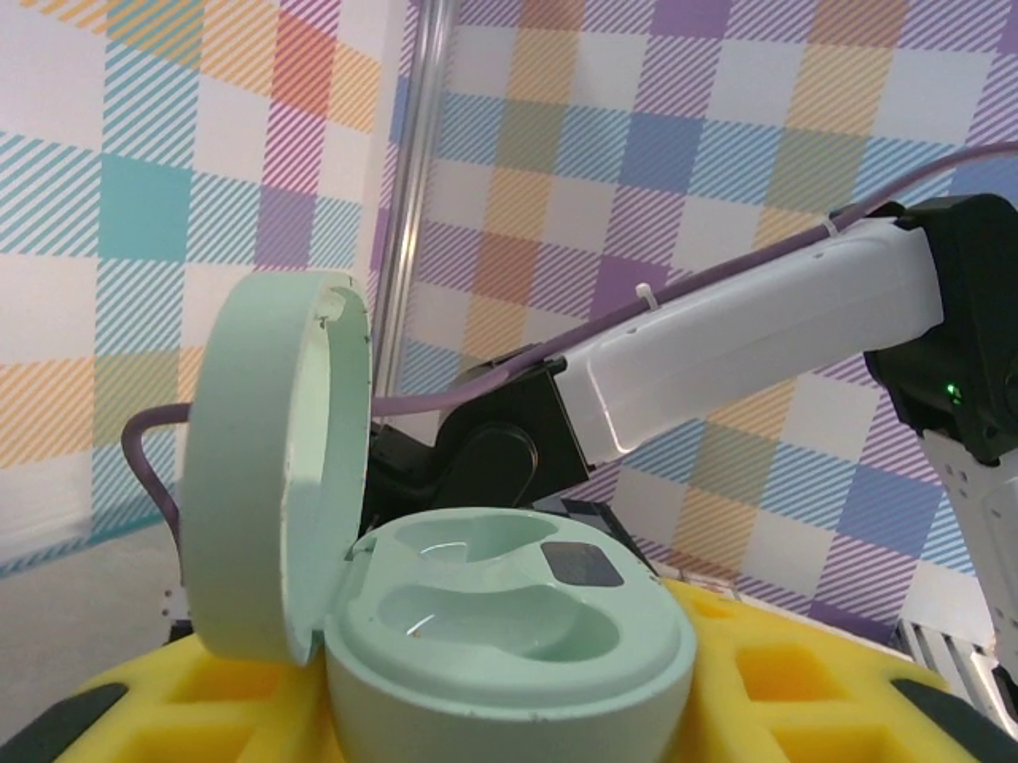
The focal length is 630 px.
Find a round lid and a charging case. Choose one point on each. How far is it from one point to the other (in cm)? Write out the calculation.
Round lid: at (280, 409), depth ≈ 5.5 cm
Charging case: at (430, 600), depth ≈ 6.9 cm
Offset across the image ≈ 2.5 cm
Depth offset = 6.9 - 5.5 = 1.4 cm
Straight-line distance = √(offset across the image² + depth offset²) = √(2.5² + 1.4²) = 2.9 cm
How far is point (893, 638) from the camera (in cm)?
71.6
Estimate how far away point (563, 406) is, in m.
0.279
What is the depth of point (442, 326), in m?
0.917
